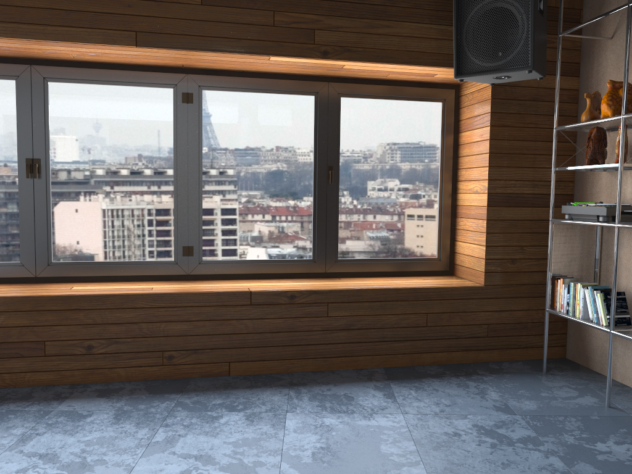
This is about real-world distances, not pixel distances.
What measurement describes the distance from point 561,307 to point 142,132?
2.91 metres

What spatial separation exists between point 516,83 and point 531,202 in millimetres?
807

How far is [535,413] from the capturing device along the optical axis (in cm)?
287

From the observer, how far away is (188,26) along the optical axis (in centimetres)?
318

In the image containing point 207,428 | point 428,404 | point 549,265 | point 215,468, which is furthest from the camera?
point 549,265

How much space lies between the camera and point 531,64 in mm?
2917

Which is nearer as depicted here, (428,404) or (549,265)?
(428,404)

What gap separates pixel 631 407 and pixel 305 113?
2670mm

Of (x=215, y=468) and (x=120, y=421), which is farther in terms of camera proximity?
(x=120, y=421)

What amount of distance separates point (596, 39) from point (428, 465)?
291 cm

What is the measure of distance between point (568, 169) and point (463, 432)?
171 centimetres

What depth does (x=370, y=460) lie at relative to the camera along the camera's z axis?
234 centimetres

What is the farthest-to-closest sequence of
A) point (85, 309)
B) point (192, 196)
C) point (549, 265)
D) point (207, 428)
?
1. point (192, 196)
2. point (549, 265)
3. point (85, 309)
4. point (207, 428)

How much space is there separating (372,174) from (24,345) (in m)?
2.49

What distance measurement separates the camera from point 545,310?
3.49m

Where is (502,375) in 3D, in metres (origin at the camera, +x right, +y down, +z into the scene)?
(1.18, 0.89, 3.47)

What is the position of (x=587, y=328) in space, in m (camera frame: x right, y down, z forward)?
(1.82, 0.62, 3.66)

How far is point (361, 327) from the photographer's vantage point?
3.54 metres

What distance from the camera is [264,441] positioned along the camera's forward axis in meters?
2.50

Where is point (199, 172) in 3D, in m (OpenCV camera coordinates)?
(-0.79, -0.43, 3.71)

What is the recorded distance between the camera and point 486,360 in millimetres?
3746

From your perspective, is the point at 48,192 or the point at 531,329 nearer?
the point at 48,192

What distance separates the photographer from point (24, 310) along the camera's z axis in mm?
3120
